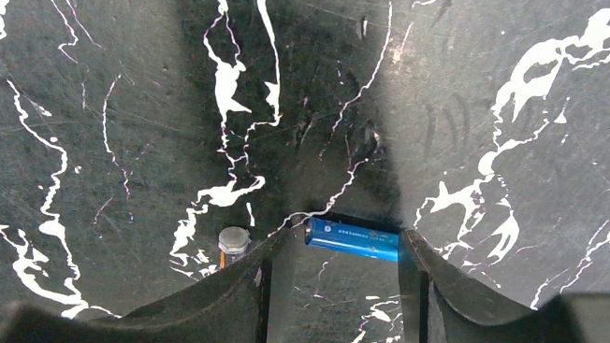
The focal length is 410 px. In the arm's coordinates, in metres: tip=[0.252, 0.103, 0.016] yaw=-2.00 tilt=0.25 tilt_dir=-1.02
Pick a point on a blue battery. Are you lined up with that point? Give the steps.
Blue battery: at (346, 238)
Spot straight below the gripper: (344, 237)
Offset right in the picture ~ 0.000 m
Offset up in the picture ~ 0.001 m
Picture right, in the arm's axes = (cos(yaw), sin(yaw)) = (cos(-2.00), sin(-2.00)) = (-0.416, -0.909)
Picture up, in the arm's axes = (-sin(yaw), cos(yaw)) = (0.909, -0.416)
Move = offset right * picture right + offset up * picture up = 0.000 * (-0.416, -0.909) + 0.001 * (0.909, -0.416) = (0.001, 0.000) m
New position = tip + move = (0.252, 0.103) + (0.001, 0.000) = (0.253, 0.103) m
Length of the move = sqrt(0.001**2 + 0.000**2) = 0.001 m
Lined up (within 0.02 m)? 0.001 < 0.02, so yes
